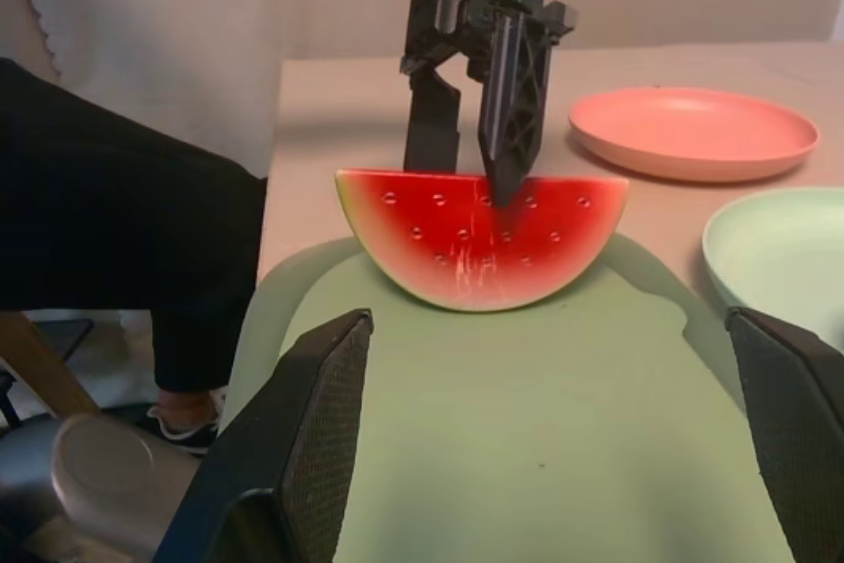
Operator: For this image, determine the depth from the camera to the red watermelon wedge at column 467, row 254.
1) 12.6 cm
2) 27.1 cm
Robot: 2)
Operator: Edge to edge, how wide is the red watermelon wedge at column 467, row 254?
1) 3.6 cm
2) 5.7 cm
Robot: 2)
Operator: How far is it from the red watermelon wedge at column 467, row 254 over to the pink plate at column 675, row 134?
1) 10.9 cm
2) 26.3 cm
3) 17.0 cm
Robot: 2)
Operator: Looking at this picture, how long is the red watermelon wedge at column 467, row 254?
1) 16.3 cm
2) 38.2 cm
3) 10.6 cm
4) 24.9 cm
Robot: 3)
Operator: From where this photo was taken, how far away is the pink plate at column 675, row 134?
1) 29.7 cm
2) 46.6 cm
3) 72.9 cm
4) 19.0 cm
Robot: 2)
